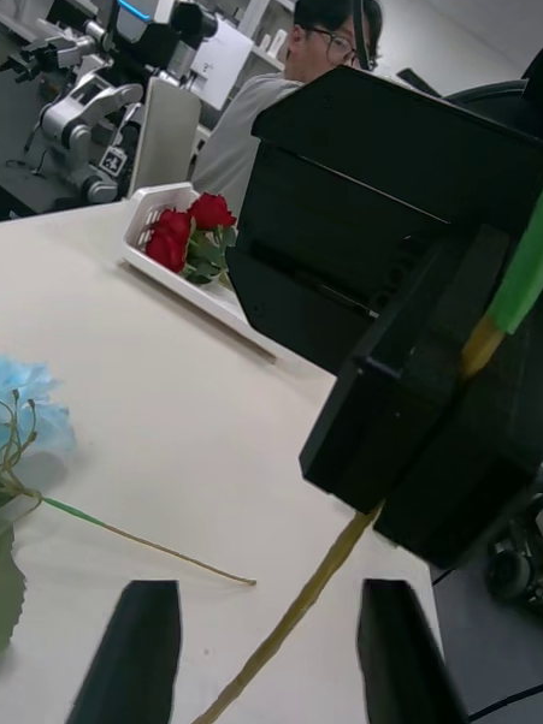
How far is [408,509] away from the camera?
68mm

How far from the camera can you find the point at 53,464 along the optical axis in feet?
1.31

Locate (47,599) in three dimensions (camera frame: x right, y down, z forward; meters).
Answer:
(-0.150, 0.160, 0.315)

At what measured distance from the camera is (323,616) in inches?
16.95

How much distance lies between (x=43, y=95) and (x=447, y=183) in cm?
510.2

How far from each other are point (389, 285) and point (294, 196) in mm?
31

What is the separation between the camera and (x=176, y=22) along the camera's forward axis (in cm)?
193.4

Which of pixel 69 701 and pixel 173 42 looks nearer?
pixel 69 701

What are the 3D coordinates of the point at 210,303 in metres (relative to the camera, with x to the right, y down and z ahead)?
(-0.097, -0.093, 0.751)

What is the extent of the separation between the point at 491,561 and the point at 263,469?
2052mm

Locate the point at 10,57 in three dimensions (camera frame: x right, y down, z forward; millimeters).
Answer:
(-1020, -1195, 1818)

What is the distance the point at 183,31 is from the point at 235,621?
2.28m

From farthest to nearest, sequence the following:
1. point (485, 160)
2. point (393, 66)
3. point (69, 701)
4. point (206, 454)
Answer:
point (393, 66) > point (206, 454) > point (69, 701) > point (485, 160)

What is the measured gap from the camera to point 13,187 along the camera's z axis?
2085mm

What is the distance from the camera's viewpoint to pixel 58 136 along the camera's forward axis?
1.94 meters

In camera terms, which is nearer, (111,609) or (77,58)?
(111,609)

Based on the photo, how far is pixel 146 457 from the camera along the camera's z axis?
466mm

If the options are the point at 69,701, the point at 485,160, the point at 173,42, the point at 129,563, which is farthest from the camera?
the point at 173,42

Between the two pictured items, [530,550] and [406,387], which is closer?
[406,387]

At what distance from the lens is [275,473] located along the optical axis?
1.830ft

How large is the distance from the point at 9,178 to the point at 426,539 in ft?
8.32

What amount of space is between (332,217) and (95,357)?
486mm

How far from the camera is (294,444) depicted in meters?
0.63
